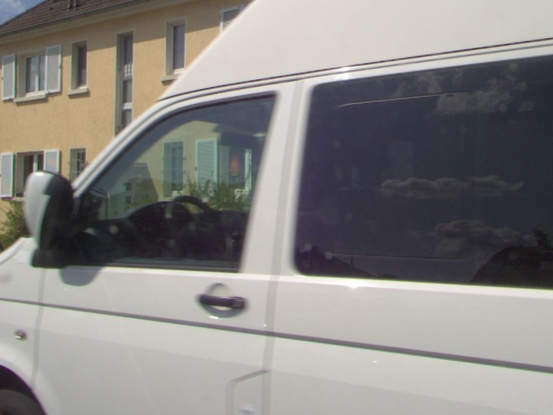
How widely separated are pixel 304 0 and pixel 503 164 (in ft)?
2.98

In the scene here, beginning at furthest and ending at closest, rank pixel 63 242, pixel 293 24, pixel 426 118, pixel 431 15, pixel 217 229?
pixel 217 229 > pixel 63 242 > pixel 293 24 > pixel 426 118 > pixel 431 15

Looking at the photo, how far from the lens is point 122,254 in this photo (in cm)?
233

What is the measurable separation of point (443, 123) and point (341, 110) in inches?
13.1

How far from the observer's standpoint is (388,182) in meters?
1.73

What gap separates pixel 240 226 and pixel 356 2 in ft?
2.61

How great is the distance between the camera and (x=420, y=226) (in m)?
1.60

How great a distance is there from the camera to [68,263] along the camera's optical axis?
227 cm

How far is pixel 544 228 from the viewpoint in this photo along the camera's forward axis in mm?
1358

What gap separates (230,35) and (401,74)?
2.48 feet

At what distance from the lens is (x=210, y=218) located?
102 inches

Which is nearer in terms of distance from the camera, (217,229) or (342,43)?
(342,43)

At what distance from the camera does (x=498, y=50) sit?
143cm

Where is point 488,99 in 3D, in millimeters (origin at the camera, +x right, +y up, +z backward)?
(583, 284, -1544)

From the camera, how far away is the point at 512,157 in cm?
145

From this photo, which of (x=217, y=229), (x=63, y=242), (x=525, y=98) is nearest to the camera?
(x=525, y=98)

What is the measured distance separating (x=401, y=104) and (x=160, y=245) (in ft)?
4.87

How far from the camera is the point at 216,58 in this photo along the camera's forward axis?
2.09 m

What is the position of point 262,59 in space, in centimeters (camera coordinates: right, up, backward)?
(-5, 50, -198)

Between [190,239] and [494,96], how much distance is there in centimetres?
126

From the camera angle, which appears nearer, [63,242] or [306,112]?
[306,112]

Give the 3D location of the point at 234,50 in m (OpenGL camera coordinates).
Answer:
(-0.15, 0.55, -2.06)

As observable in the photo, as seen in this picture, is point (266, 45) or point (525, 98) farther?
point (266, 45)
